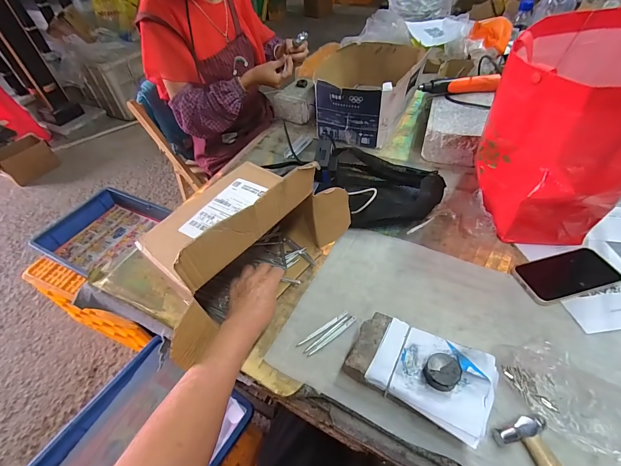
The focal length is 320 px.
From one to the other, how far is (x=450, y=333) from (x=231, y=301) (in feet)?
1.042

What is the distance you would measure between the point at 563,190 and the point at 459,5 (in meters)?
2.092

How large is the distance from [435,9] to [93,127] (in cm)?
185.7

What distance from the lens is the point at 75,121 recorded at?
1.834 m

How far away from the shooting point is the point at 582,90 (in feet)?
1.198

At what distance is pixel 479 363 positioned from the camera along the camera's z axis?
0.389 m

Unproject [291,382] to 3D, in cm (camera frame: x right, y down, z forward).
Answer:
(-2.5, 20.0, 42.7)

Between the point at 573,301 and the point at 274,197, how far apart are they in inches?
18.48

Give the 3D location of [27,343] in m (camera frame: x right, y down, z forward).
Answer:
(-0.932, 0.363, 1.054)

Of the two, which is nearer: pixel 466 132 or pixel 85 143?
pixel 466 132

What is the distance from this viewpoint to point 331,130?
79.8 centimetres

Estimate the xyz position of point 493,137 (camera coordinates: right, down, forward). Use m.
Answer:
(0.297, -0.155, 0.519)

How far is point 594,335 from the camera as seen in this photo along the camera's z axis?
44.5cm

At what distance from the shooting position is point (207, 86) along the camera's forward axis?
849 mm

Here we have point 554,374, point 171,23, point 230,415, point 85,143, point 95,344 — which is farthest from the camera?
point 85,143

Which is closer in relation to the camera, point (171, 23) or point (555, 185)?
point (555, 185)

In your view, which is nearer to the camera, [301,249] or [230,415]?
[301,249]

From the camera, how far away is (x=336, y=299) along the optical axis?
1.694 ft

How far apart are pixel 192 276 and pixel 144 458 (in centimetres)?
17.0

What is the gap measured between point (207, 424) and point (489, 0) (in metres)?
2.499

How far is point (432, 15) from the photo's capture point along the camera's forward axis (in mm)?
1089

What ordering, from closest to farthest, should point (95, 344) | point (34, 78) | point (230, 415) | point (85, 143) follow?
point (230, 415)
point (95, 344)
point (34, 78)
point (85, 143)

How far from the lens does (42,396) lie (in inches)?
37.09
